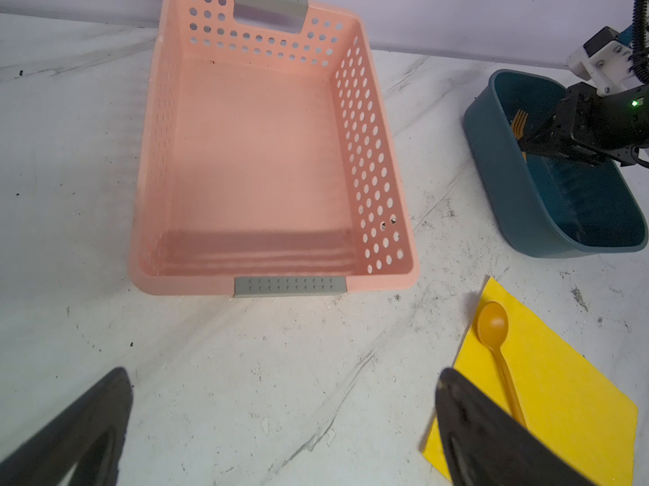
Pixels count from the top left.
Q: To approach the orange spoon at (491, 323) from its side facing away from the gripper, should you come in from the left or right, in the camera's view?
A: right
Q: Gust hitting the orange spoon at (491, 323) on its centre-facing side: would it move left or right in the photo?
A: right
